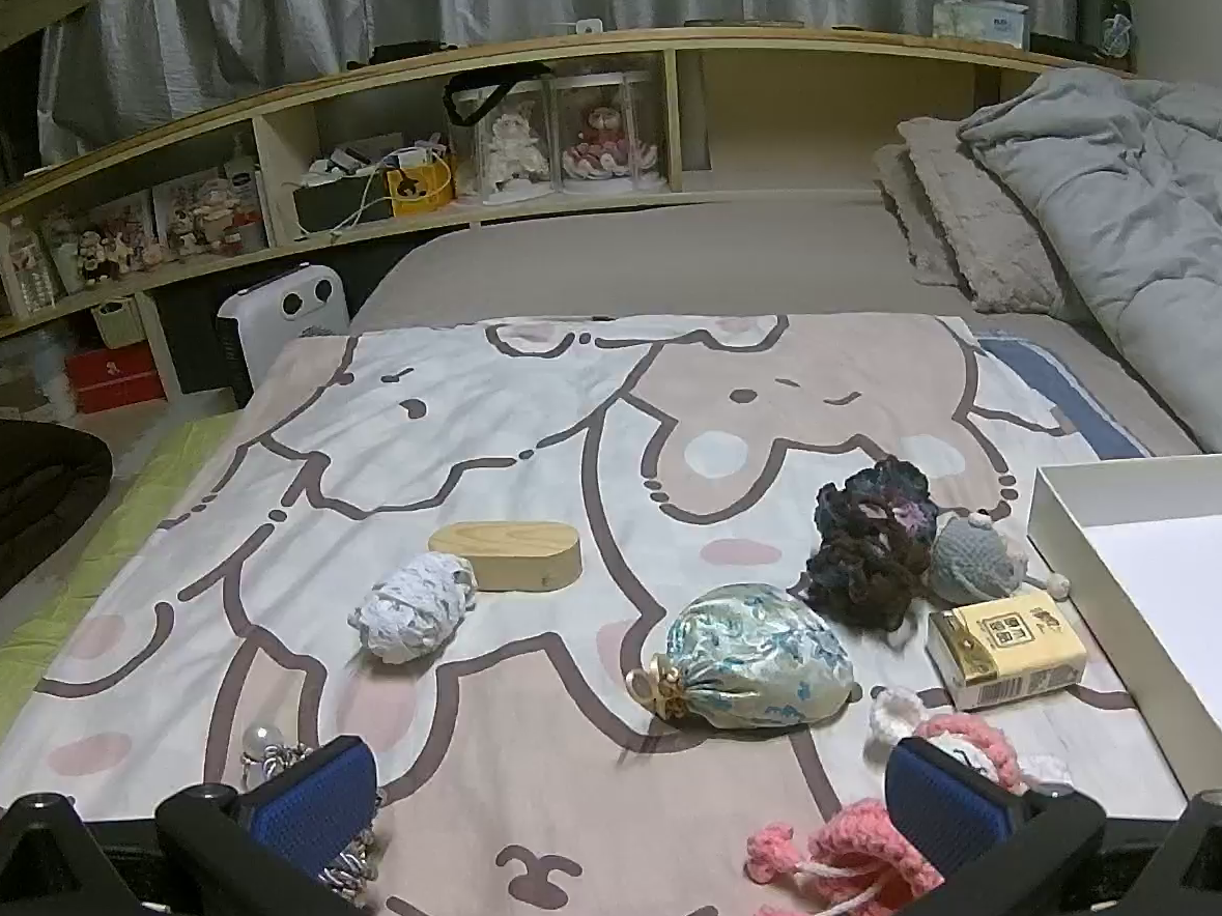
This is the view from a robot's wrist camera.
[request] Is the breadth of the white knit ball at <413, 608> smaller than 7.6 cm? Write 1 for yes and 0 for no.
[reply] 1
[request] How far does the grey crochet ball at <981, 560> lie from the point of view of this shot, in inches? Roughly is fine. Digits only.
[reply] 16
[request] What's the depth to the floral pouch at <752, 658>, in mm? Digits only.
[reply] 343
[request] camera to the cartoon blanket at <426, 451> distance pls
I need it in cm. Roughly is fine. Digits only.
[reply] 58
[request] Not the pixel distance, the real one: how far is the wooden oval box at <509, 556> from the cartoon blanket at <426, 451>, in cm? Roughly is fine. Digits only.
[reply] 19
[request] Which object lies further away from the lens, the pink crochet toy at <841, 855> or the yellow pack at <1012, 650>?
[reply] yellow pack
